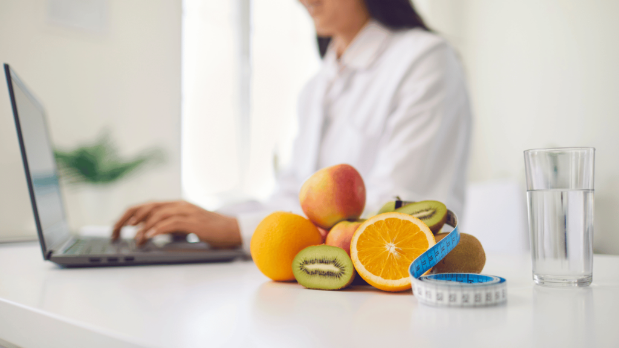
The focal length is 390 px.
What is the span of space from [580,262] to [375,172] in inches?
28.8

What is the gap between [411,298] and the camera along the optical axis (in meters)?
0.41

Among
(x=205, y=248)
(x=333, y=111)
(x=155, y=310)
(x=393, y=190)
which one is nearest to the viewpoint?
(x=155, y=310)

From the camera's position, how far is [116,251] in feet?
2.37

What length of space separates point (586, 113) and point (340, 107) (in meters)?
2.08

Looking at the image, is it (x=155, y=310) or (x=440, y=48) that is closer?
(x=155, y=310)

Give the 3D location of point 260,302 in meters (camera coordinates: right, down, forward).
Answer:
(-0.05, 0.14, 0.41)

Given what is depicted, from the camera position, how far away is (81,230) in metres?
1.46

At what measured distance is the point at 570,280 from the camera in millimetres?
448

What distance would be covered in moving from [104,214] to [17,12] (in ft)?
3.03

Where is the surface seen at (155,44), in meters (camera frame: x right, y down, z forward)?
(-0.88, -0.74, 2.20)

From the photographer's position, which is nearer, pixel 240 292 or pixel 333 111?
pixel 240 292

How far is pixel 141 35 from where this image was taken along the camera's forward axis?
2133 mm

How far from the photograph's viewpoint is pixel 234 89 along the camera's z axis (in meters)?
2.84

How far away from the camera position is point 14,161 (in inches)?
56.2

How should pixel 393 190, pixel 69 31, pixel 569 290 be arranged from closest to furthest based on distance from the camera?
pixel 569 290, pixel 393 190, pixel 69 31

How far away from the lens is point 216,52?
2.71 meters

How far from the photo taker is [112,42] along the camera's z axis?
200cm

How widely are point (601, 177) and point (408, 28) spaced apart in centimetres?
186

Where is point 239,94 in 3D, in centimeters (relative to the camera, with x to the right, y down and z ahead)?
(-52, -59, 287)

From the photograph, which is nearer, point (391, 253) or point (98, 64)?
point (391, 253)

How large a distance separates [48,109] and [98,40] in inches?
18.6

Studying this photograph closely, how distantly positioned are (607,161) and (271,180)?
2.23m
